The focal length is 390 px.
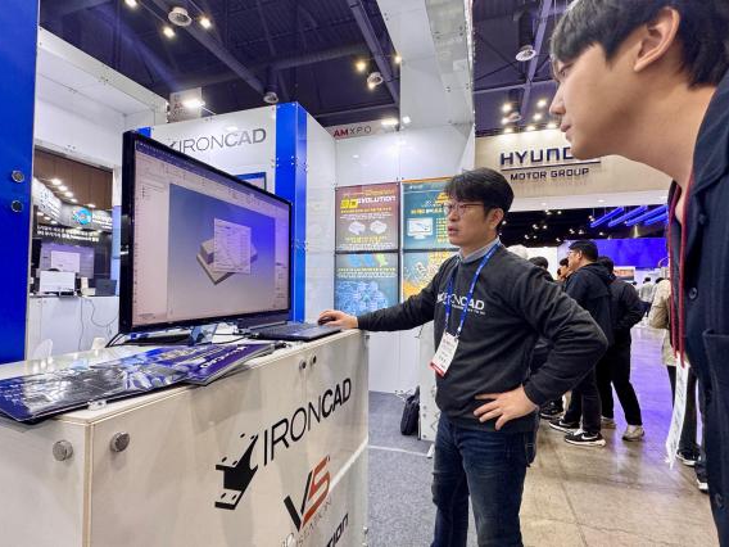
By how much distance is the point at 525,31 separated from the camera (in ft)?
18.1

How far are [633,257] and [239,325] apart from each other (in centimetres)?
1812

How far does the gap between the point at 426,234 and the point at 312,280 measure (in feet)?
4.22

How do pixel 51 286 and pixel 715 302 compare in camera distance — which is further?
pixel 51 286

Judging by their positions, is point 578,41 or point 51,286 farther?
point 51,286

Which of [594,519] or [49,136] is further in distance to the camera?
[49,136]

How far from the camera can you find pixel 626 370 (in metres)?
3.29

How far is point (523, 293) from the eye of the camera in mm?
1199

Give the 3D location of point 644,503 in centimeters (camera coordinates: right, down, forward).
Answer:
(165, 136, 234)

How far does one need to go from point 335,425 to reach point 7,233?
99 centimetres

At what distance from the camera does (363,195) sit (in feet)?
14.2

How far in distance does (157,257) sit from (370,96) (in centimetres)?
862

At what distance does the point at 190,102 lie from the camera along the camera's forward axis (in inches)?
156

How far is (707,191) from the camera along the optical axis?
19.8 inches

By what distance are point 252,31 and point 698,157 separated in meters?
7.74

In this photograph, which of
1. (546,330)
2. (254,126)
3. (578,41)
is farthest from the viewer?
(254,126)

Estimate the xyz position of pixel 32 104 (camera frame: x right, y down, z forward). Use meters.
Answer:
(-0.76, -0.39, 0.89)

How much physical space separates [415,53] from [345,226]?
1831mm

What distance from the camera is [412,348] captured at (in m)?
4.08

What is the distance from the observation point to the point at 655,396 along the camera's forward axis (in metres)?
4.78

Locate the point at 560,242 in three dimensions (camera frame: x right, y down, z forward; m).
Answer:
(11.23, -1.81, 22.73)

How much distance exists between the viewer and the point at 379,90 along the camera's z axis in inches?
330

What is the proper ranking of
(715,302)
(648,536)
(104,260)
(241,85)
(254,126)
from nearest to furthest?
(715,302)
(648,536)
(254,126)
(104,260)
(241,85)
